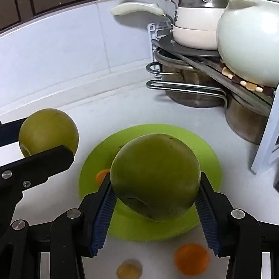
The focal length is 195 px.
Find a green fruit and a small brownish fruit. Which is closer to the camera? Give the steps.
Green fruit: pixel (155, 177), depth ≈ 8.6 cm
Small brownish fruit: pixel (129, 270), depth ≈ 17.2 cm
Comparison: 8.6 < 17.2
Closer to the camera: green fruit
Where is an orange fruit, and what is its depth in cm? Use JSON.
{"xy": [192, 259], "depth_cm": 16.8}
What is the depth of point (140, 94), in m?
0.51
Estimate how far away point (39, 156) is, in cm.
10.3
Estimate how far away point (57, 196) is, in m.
0.28
